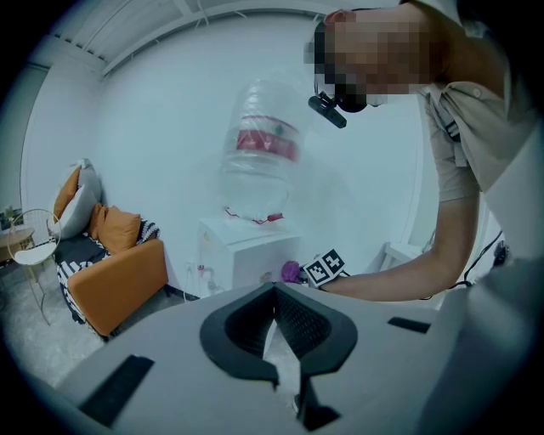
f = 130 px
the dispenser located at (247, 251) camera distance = 29 centimeters
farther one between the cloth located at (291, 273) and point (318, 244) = point (318, 244)
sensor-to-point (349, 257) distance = 74 centimeters
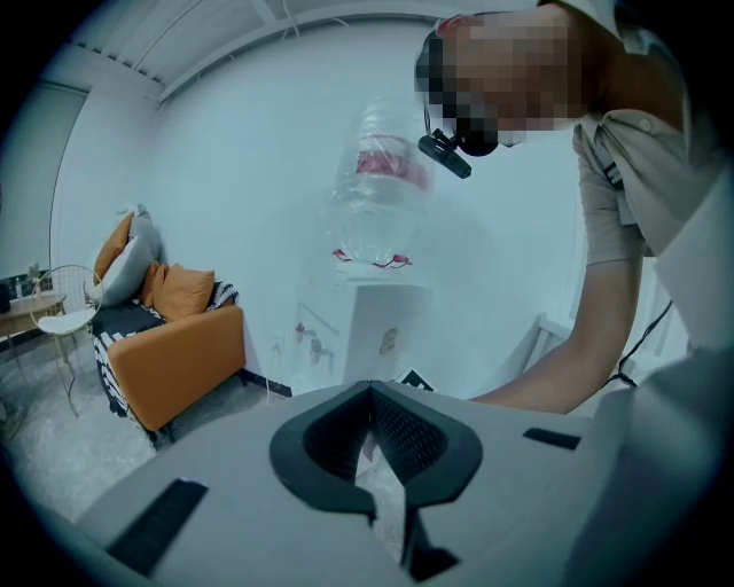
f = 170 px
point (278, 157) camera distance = 69 centimeters
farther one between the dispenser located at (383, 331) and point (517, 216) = point (517, 216)
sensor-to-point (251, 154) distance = 70 centimeters
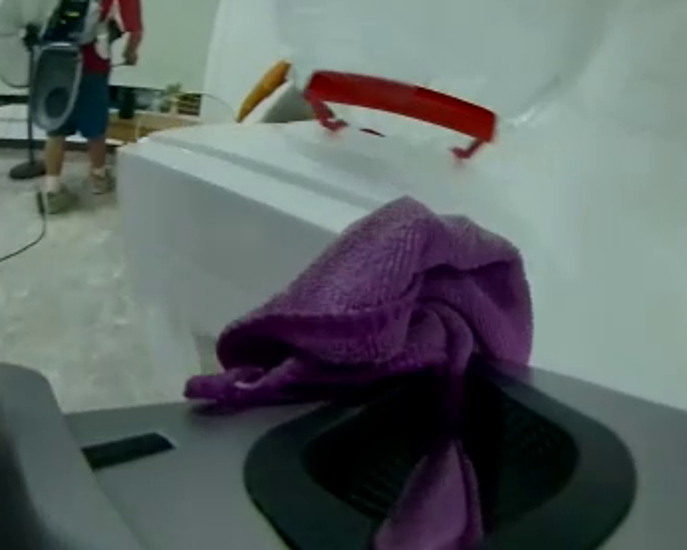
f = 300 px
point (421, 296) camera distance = 10 centimeters
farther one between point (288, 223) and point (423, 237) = point (288, 223)
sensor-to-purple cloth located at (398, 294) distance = 9 centimeters
